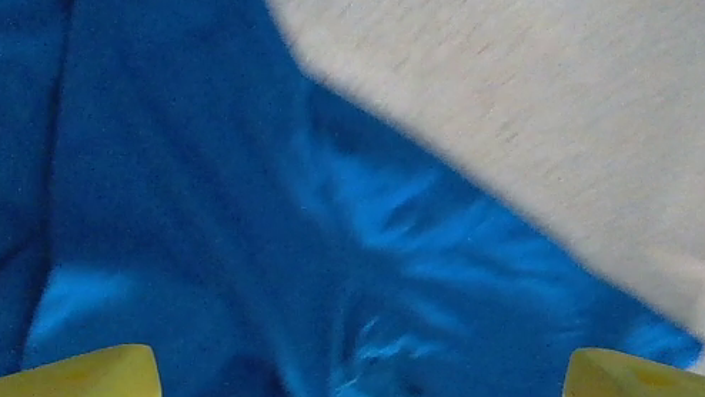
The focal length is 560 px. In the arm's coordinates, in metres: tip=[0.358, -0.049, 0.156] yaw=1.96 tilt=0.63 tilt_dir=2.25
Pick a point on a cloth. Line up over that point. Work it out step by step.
Cloth: at (126, 170)
Spot straight below the gripper: (142, 169)
Gap right in the picture ≈ -0.005 m
Gap up in the picture ≈ 0.000 m
Picture right, in the arm's axes = (cos(yaw), sin(yaw)) = (cos(1.96), sin(1.96)) = (-0.379, 0.925)
Picture up, in the arm's axes = (-sin(yaw), cos(yaw)) = (-0.925, -0.379)
Move = gap right * picture right + gap up * picture up = -0.005 * (-0.379, 0.925) + 0.000 * (-0.925, -0.379) = (0.002, -0.005) m
Target = tip + move = (0.358, -0.049) + (0.002, -0.005) = (0.360, -0.054) m
Distance to move = sqrt(0.002^2 + (-0.005)^2) = 0.005 m
Lined up to begin with (within 0.02 m)? 0.005 < 0.02, so yes
